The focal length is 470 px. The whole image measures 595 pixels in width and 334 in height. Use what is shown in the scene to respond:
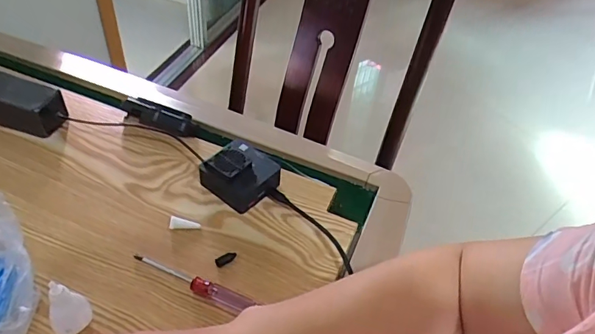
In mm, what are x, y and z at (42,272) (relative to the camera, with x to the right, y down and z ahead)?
(-266, 110, 489)

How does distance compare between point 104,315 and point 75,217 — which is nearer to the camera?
point 104,315

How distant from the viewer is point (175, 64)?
2.213 metres

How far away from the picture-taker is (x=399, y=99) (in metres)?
2.078

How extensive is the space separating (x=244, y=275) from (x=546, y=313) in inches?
11.88

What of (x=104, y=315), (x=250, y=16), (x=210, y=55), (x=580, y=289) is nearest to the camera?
(x=580, y=289)

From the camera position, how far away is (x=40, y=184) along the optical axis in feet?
1.872

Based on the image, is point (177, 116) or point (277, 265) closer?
point (277, 265)

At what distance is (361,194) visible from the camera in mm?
628

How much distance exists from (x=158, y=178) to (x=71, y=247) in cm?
12.9

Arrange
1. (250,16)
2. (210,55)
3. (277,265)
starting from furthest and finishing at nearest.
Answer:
(210,55), (250,16), (277,265)

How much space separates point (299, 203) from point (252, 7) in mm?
576

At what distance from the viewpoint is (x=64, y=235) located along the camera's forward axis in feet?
1.718

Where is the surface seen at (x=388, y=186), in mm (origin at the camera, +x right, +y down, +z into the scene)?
(120, 26, 623)

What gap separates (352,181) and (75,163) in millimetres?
361

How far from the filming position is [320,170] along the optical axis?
0.643m

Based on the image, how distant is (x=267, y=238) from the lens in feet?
1.777

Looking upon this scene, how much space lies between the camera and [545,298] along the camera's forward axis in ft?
0.966

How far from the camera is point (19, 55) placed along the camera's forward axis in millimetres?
739

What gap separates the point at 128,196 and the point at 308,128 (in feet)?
2.131

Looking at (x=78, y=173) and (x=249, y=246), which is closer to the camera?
(x=249, y=246)

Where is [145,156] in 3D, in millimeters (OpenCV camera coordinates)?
(-200, -14, 615)

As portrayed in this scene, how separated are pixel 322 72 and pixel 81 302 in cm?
71.2
